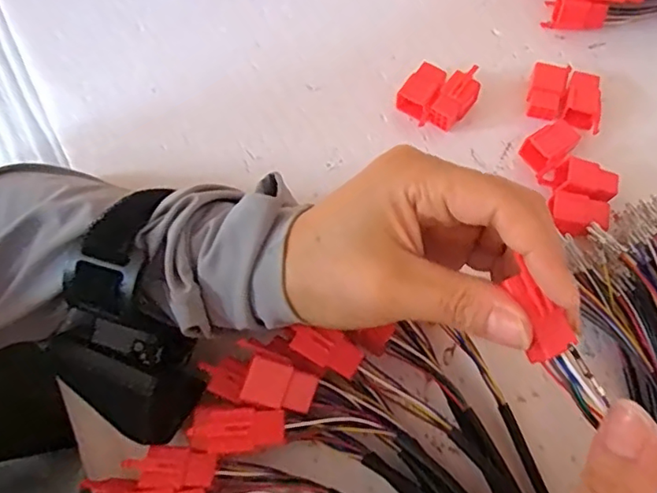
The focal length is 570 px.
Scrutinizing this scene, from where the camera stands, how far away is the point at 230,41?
0.367m

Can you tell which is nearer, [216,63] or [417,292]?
[417,292]

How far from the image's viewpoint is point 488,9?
35.9 cm

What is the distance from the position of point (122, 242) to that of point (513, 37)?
264 mm

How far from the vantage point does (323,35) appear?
35.8cm

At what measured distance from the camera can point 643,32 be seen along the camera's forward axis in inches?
13.44

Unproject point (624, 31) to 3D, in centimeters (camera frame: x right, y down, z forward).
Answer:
(19.4, -14.1, 34.3)

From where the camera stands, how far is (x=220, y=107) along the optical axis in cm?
34.6

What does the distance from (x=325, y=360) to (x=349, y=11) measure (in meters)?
0.230

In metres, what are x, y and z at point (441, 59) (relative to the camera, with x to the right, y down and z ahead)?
(0.072, -0.119, 0.347)

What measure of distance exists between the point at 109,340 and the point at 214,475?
7.4 cm

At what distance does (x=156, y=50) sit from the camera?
1.206 feet

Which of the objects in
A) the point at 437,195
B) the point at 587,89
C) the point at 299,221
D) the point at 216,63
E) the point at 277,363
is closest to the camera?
the point at 437,195

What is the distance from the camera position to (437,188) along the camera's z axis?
19.7 cm

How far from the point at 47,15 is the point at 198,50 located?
0.105m

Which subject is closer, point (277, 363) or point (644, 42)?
point (277, 363)

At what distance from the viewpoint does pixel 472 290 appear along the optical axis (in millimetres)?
194

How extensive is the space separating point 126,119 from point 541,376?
27.4 cm

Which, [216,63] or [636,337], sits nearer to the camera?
[636,337]

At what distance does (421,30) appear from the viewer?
354 mm

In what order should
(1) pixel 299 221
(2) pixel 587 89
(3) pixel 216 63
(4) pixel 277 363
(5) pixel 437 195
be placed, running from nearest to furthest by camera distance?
(5) pixel 437 195
(1) pixel 299 221
(4) pixel 277 363
(2) pixel 587 89
(3) pixel 216 63

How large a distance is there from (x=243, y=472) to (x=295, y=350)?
0.183 ft

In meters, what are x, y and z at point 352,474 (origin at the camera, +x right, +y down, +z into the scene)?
(0.012, 0.103, 0.268)
